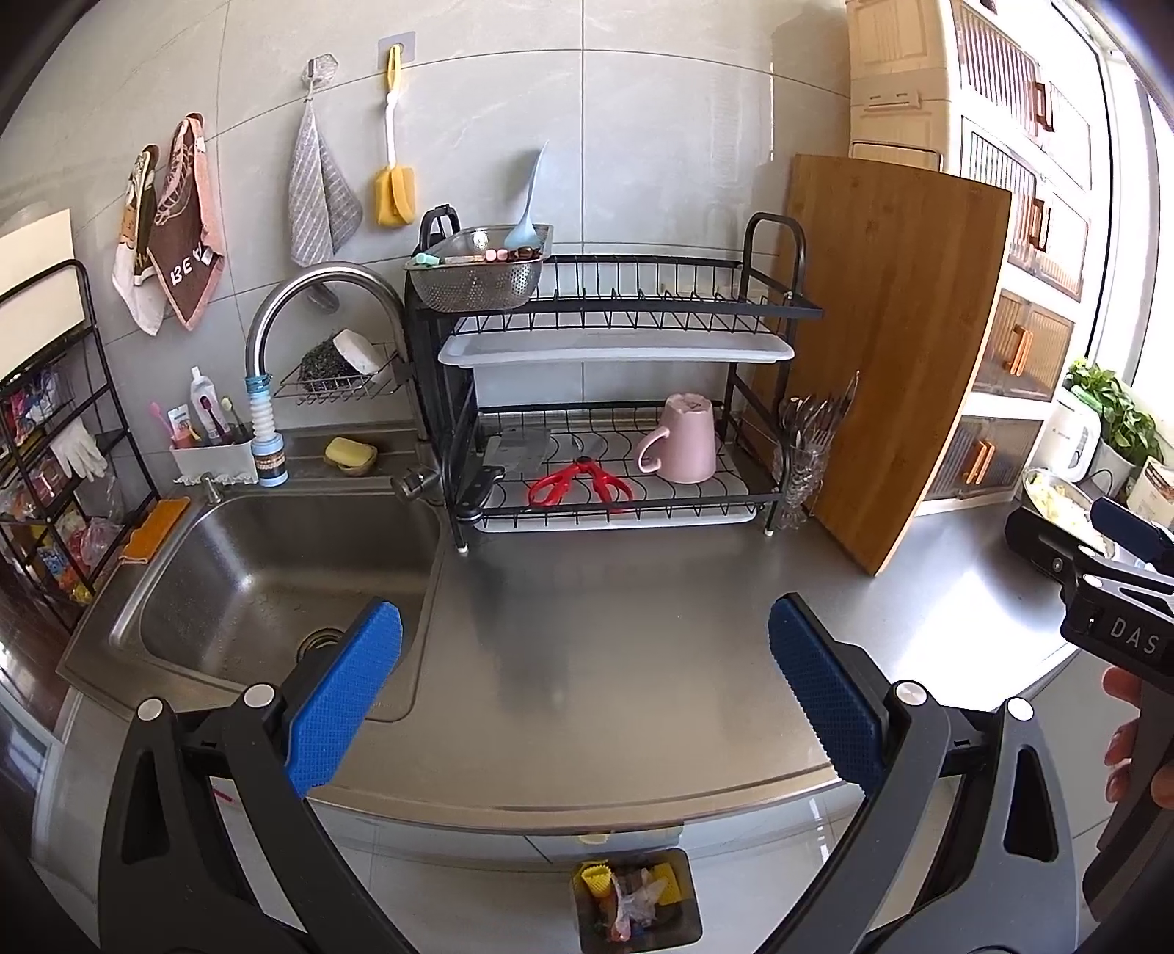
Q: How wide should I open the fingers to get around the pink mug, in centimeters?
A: 10
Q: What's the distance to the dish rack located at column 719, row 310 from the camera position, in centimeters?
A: 39
